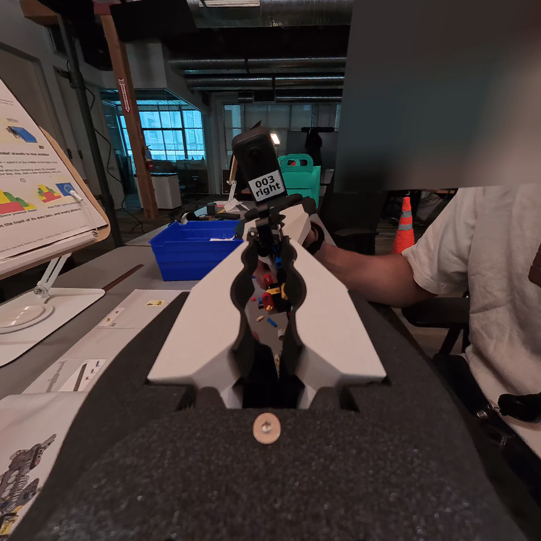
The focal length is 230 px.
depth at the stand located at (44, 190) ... 38.9cm
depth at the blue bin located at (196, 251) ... 51.9cm
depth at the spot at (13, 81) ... 321.2cm
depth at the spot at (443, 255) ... 37.4cm
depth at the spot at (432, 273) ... 39.7cm
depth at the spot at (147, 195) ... 418.3cm
